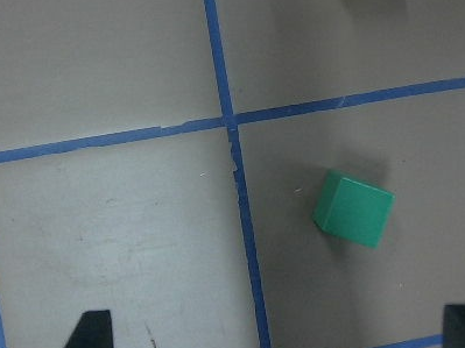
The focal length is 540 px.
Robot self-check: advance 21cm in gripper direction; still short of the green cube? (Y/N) Y.
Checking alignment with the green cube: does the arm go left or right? Right.
